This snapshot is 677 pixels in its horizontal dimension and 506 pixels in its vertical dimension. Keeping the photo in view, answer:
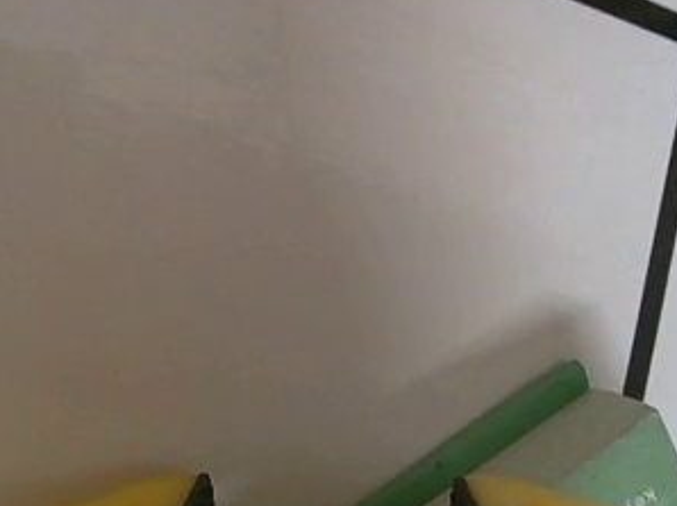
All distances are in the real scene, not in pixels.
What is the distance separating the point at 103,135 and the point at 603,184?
63 mm

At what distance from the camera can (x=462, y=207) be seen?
106 mm

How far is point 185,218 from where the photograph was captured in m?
0.09

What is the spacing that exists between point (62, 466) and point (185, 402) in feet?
0.04

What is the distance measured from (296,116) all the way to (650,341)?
0.06 meters

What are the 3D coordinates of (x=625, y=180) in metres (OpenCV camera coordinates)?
(0.037, -0.009, 0.116)

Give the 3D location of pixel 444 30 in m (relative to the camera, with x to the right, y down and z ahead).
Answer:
(0.012, -0.026, 0.103)

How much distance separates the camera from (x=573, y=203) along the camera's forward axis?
0.11 meters

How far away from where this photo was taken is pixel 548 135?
110 mm

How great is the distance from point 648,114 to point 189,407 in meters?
0.07

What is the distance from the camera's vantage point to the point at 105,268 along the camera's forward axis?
0.295 ft

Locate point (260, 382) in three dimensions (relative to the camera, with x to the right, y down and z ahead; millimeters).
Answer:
(-8, 14, 98)

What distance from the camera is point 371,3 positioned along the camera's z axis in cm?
9.9

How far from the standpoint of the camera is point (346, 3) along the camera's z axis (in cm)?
9.8

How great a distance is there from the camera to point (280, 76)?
0.10m

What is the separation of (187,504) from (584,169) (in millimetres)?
63

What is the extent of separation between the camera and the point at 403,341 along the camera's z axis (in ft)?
0.34

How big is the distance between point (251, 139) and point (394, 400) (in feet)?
0.11
